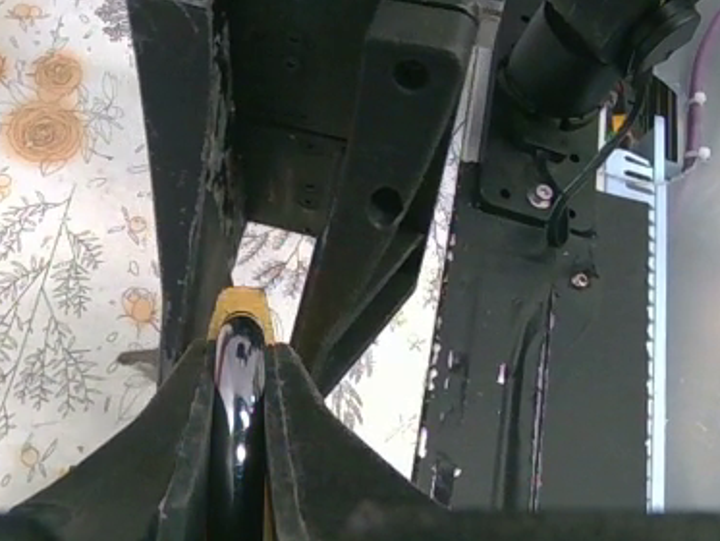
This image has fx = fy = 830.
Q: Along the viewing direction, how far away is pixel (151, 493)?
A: roughly 3.1 inches
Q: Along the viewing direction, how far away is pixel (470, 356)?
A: roughly 17.8 inches
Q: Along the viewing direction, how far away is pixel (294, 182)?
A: roughly 9.4 inches
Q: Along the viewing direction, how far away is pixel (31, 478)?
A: roughly 14.4 inches
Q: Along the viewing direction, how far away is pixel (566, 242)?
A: roughly 19.5 inches
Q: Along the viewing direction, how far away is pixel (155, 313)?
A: roughly 16.3 inches
